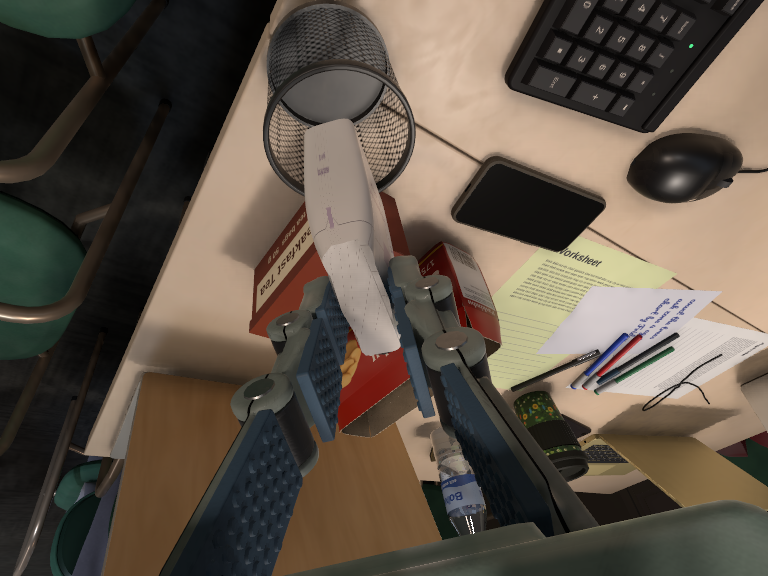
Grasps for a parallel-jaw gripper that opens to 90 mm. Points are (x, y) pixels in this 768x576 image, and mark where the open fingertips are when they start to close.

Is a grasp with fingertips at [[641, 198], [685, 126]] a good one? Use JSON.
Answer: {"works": true}

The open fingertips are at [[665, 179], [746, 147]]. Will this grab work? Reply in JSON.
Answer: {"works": false, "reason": "finger_hits_object"}

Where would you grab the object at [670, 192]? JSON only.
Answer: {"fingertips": [[646, 200], [695, 123]]}

